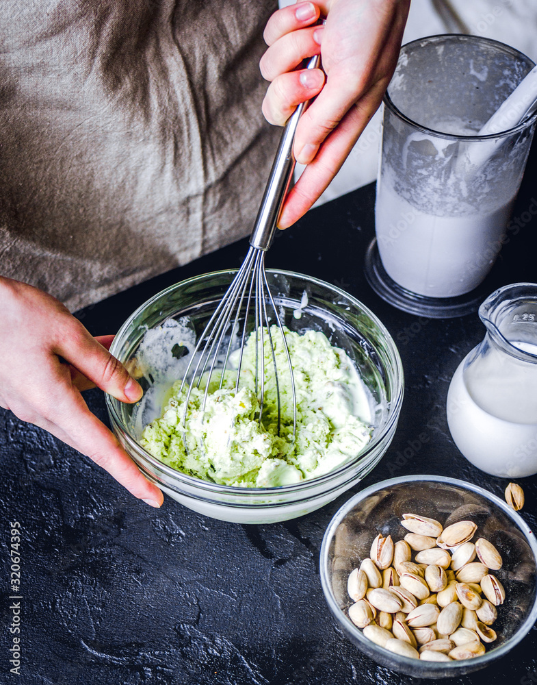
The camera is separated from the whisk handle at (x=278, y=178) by 504 millimetres.
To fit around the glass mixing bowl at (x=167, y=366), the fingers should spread 177 millimetres.
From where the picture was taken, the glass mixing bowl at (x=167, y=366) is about 572 millimetres away.
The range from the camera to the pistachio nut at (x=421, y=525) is 521 millimetres.
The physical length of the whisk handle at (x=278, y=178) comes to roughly 110 millimetres.
